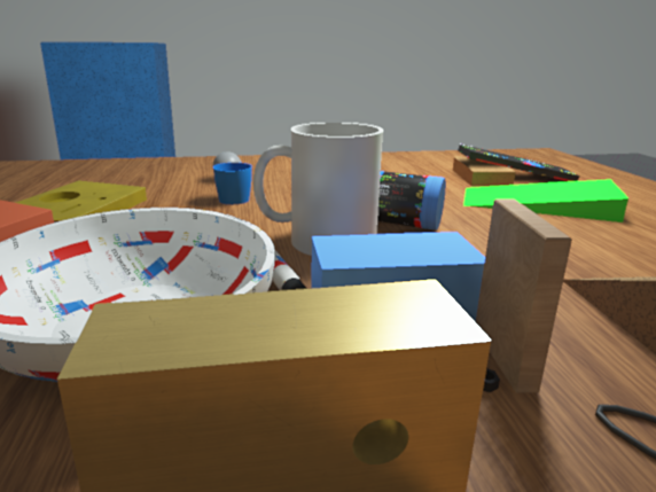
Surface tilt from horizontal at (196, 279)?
approx. 26 deg

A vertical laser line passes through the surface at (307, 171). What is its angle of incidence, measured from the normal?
approx. 90 deg

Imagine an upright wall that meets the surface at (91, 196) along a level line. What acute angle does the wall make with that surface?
approx. 90 deg

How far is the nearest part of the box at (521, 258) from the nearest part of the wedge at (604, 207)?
approx. 27.9 centimetres

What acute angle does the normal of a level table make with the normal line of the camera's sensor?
approx. 67 deg

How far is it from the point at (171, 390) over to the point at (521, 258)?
approx. 19.7 centimetres

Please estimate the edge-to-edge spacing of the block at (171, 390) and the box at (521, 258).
approx. 6.6 centimetres

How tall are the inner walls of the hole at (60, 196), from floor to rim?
approx. 0.9 centimetres

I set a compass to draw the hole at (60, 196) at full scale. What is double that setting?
approx. 4.5 centimetres

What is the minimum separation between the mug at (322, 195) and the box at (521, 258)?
approx. 13.8 centimetres

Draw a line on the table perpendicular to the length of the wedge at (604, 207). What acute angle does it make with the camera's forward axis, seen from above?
approx. 17 deg

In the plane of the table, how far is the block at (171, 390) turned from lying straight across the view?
approx. 12 deg

